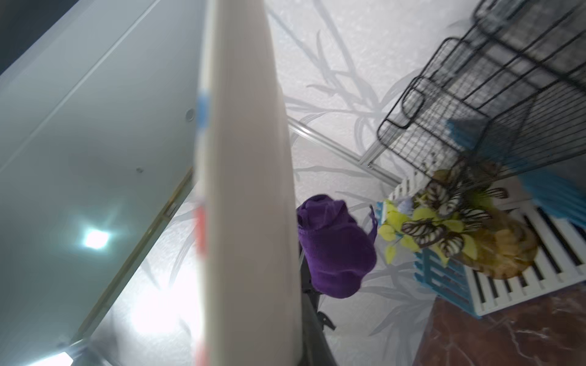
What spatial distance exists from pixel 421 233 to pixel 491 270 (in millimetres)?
235

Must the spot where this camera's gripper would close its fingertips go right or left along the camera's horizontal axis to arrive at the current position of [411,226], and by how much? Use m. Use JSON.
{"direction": "right", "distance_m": 0.266}

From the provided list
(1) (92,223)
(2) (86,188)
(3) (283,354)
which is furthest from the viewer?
(1) (92,223)

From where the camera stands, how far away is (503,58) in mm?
337

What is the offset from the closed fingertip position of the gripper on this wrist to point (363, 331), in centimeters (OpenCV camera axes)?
(26.3, 42.1, 61.2)

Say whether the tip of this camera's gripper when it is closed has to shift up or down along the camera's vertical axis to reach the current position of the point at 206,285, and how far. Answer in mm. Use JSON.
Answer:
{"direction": "up", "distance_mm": 28}

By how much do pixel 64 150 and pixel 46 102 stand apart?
296 mm

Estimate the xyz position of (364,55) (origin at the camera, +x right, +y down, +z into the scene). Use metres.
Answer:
(0.183, -0.281, 0.483)

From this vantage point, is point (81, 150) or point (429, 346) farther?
point (81, 150)

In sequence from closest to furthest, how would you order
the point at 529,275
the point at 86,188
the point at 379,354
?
the point at 529,275 → the point at 379,354 → the point at 86,188

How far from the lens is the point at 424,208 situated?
462 millimetres

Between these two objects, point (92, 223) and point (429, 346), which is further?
point (92, 223)

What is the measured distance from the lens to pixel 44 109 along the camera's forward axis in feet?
3.743

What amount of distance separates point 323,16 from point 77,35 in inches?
56.84

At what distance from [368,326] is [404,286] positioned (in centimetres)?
18.4

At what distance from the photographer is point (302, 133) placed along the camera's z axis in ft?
2.857

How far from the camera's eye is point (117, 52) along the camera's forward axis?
1.302m

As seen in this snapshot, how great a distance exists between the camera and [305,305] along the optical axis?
83 millimetres

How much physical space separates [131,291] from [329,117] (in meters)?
0.920

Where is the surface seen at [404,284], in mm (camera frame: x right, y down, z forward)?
(424, 335, 736)

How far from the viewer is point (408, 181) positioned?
0.579m

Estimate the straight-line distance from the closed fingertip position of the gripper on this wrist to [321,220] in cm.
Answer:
19.8

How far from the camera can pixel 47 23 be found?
1094 millimetres

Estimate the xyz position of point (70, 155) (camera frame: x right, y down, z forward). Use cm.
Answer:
(-141.7, -17.5, 134.4)

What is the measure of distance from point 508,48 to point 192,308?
3.276ft

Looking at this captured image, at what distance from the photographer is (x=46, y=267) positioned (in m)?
1.548

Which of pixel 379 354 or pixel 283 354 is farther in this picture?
pixel 379 354
